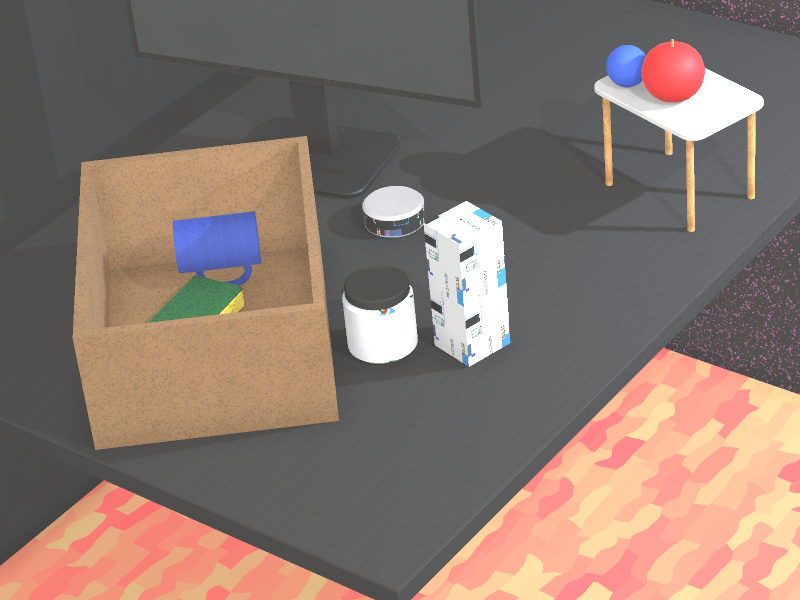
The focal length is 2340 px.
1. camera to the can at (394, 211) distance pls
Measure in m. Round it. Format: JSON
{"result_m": 3.2}
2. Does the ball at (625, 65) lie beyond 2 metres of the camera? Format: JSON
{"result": true}
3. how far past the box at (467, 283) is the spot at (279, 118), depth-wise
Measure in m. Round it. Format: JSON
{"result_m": 0.6}
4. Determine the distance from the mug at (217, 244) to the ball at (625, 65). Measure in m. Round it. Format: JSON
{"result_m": 0.6}
